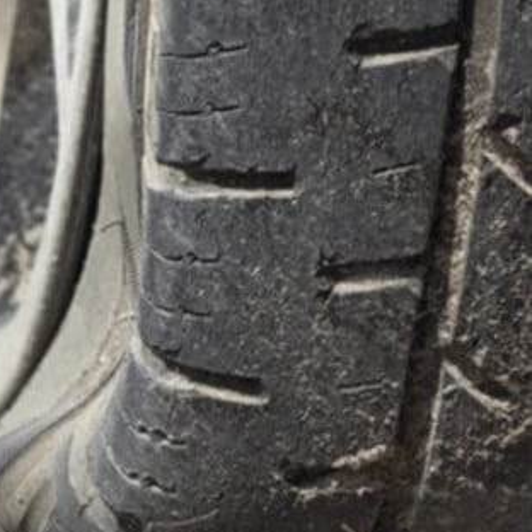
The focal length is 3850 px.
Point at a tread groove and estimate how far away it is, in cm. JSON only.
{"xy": [205, 381], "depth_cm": 92.2}
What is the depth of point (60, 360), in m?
1.04
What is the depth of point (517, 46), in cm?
87.8
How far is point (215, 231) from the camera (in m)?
0.91
